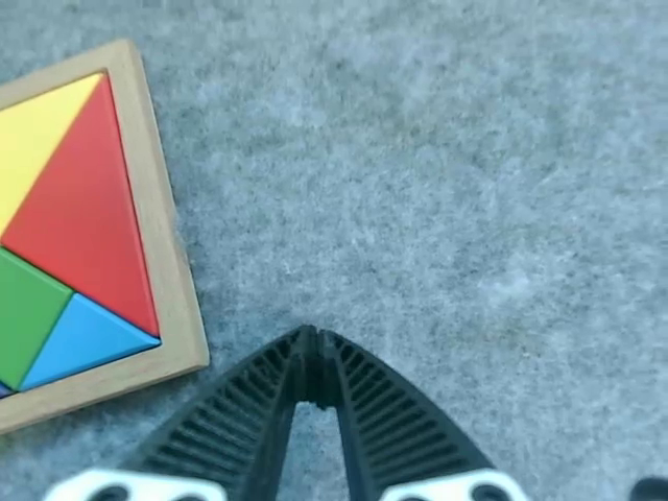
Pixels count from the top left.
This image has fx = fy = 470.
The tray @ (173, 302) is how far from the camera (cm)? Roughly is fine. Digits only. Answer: 15
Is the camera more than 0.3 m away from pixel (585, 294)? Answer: no
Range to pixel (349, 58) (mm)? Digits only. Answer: 165
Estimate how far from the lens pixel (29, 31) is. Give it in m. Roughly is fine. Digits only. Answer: 0.19
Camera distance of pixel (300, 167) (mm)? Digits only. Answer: 158
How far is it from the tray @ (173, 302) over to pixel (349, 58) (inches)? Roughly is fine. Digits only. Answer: 4
